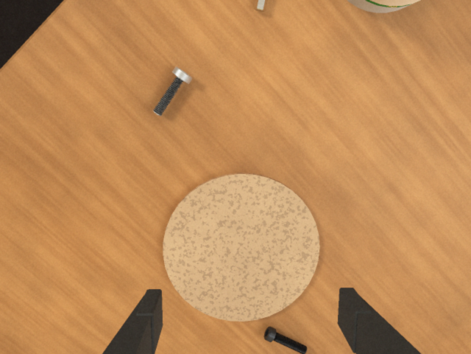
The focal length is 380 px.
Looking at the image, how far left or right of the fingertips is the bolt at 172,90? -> 3.8 centimeters left
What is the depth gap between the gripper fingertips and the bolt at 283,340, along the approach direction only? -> 10.9 centimeters
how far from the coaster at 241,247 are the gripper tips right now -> 10.9 centimeters
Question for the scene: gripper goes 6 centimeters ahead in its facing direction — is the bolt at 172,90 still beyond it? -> Yes
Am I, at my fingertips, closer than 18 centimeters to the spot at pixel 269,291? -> Yes
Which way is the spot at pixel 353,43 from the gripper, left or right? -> Right
